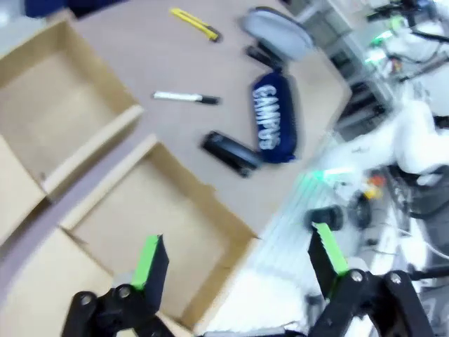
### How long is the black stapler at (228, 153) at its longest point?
The object referred to as the black stapler at (228, 153) is roughly 0.113 m long.

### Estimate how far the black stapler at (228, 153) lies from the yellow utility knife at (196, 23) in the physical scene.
From the yellow utility knife at (196, 23) to the black stapler at (228, 153) it is 0.359 m.

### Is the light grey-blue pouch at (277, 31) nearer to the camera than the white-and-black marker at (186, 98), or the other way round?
Between the white-and-black marker at (186, 98) and the light grey-blue pouch at (277, 31), the one more in the foreground is the white-and-black marker.

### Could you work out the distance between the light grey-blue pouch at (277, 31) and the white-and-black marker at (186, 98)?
The light grey-blue pouch at (277, 31) and the white-and-black marker at (186, 98) sit about 0.377 m from each other.

